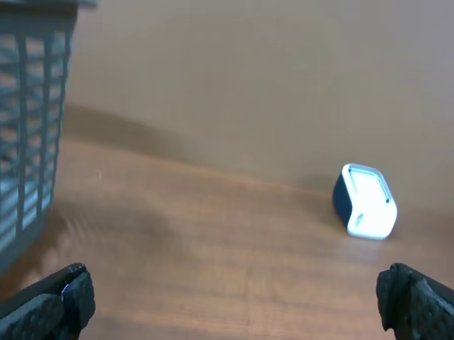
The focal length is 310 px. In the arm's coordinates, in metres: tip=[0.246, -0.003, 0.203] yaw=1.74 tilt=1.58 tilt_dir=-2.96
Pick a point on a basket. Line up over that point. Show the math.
Basket: pixel (3, 41)
Going straight down, the gripper lands: below the image
Error right in the image ≈ -0.174 m
Error up in the image ≈ 0.156 m
Image right, in the arm's axes = (cos(yaw), sin(yaw)) = (cos(1.74), sin(1.74)) = (-0.168, 0.986)
Image up, in the arm's axes = (-sin(yaw), cos(yaw)) = (-0.986, -0.168)
Move = error right * image right + error up * image up = -0.174 * (-0.168, 0.986) + 0.156 * (-0.986, -0.168) = (-0.125, -0.198) m
New position = tip + move = (0.246, -0.003) + (-0.125, -0.198) = (0.121, -0.201) m
Length of the move = sqrt((-0.125)^2 + (-0.198)^2) = 0.234 m
Already lined up (within 0.02 m)? 0.234 >= 0.02, so no
